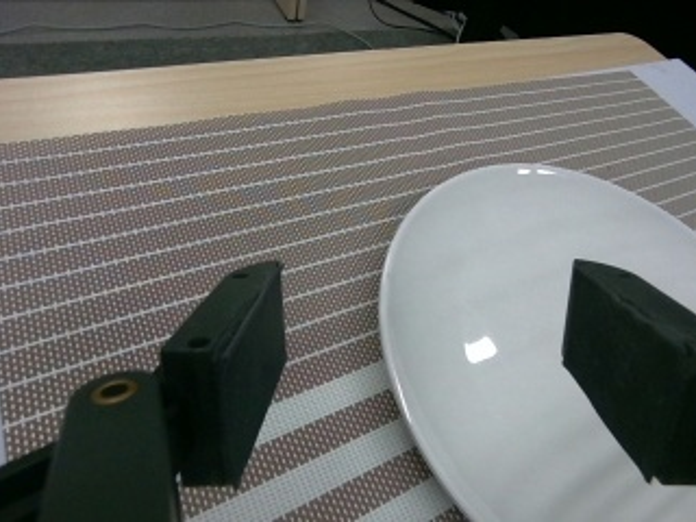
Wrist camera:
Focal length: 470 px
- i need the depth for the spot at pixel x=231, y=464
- Around 0.073 m.
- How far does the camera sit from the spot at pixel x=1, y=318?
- Around 0.171 m.
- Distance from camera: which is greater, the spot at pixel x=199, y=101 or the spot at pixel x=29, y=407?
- The spot at pixel x=199, y=101.
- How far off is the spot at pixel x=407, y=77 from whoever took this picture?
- Around 0.334 m.
